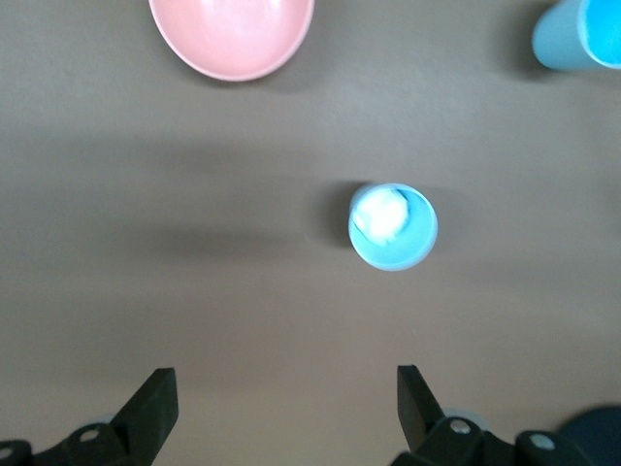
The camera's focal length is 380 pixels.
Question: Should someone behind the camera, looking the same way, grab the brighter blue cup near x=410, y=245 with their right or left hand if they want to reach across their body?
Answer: left

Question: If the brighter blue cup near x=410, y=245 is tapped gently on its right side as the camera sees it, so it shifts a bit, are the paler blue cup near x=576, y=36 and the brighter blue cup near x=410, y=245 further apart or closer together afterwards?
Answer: further apart

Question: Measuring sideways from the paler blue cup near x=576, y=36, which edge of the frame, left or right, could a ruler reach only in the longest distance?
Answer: left

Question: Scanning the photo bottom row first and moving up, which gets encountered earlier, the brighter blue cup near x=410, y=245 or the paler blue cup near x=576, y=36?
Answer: the brighter blue cup

